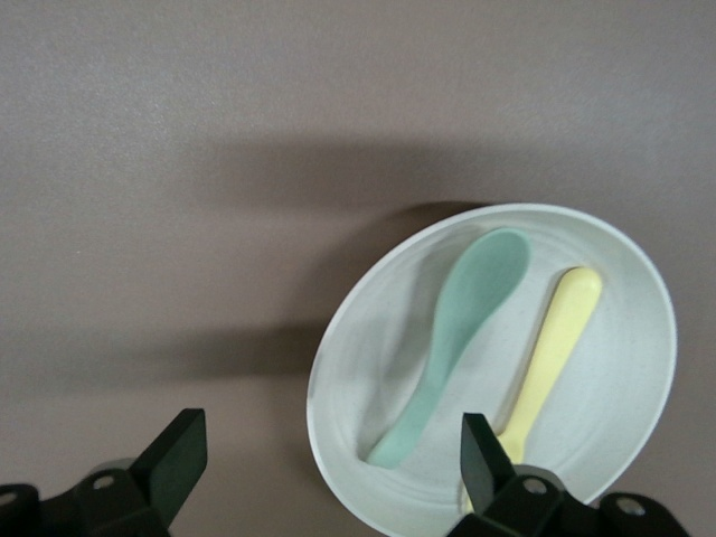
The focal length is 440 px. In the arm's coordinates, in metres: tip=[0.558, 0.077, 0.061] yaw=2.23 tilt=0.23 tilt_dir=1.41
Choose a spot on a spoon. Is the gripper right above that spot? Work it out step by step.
Spoon: pixel (488, 271)
Going straight down, the gripper lands at: (324, 377)
Gap right in the image ≈ 0.081 m
Gap up in the image ≈ 0.049 m
Image right, in the arm's axes = (cos(yaw), sin(yaw)) = (cos(2.23), sin(2.23)) = (-0.612, 0.790)
Image up, in the arm's axes = (-sin(yaw), cos(yaw)) = (-0.790, -0.612)
Move = gap right * image right + gap up * image up = 0.081 * (-0.612, 0.790) + 0.049 * (-0.790, -0.612) = (-0.088, 0.034) m
New position = tip + move = (0.558, 0.077) + (-0.088, 0.034) = (0.470, 0.111) m
Distance to move = sqrt((-0.088)^2 + 0.034^2) = 0.094 m
Lined up (within 0.02 m)? 0.094 >= 0.02, so no
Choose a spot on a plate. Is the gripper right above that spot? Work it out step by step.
Plate: pixel (602, 408)
Going straight down, the gripper lands at: (324, 377)
Gap right in the image ≈ 0.166 m
Gap up in the image ≈ -0.047 m
Image right, in the arm's axes = (cos(yaw), sin(yaw)) = (cos(2.23), sin(2.23)) = (-0.612, 0.790)
Image up, in the arm's axes = (-sin(yaw), cos(yaw)) = (-0.790, -0.612)
Move = gap right * image right + gap up * image up = 0.166 * (-0.612, 0.790) + (-0.047) * (-0.790, -0.612) = (-0.064, 0.160) m
New position = tip + move = (0.558, 0.077) + (-0.064, 0.160) = (0.494, 0.237) m
Distance to move = sqrt((-0.064)^2 + 0.160^2) = 0.172 m
Lined up (within 0.02 m)? 0.172 >= 0.02, so no
